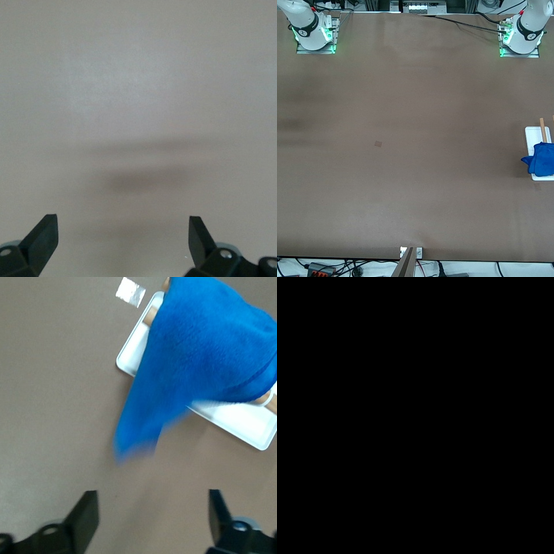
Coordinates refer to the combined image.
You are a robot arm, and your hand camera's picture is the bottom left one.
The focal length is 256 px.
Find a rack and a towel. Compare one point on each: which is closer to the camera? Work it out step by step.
Rack: at (250, 423), depth ≈ 35.0 cm
Towel: at (214, 355), depth ≈ 18.3 cm
Compare the depths: 18.3 < 35.0
Answer: towel
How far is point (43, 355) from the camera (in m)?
0.28
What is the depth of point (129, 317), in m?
0.30
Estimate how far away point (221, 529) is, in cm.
11.7
